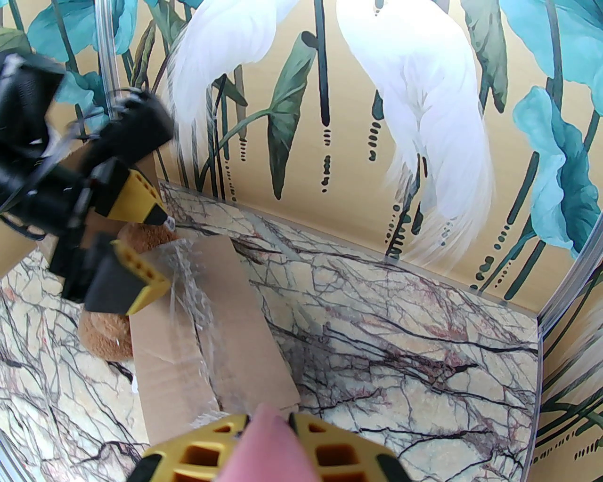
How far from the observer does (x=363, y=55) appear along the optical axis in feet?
1.369

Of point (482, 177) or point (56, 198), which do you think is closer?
point (56, 198)

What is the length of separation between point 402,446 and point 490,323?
0.971 ft

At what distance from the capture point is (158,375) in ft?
0.845

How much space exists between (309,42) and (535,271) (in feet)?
1.972

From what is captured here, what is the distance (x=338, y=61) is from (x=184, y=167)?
0.488 meters

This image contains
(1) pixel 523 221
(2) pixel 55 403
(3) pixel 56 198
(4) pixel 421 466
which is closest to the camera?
(3) pixel 56 198

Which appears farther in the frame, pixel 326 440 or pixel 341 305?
pixel 341 305

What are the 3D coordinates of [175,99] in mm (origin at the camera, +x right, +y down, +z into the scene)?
(-227, -341, 665)

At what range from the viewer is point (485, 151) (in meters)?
0.399

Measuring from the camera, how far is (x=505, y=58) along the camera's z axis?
29.1 cm

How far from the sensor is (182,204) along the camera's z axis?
742 mm

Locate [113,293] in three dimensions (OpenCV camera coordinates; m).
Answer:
(-0.111, 0.035, 0.201)

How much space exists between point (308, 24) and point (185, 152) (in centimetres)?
44.8

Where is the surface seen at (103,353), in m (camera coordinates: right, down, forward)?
(-0.229, 0.149, 0.367)

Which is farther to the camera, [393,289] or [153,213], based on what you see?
[393,289]

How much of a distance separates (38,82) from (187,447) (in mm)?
220

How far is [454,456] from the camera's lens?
0.970ft

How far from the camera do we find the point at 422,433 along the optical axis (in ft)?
1.094

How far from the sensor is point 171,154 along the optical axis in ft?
2.554

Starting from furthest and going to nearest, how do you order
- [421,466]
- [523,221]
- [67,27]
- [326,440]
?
[67,27]
[523,221]
[421,466]
[326,440]

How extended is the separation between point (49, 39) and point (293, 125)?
2.172 ft

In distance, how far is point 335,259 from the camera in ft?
1.958
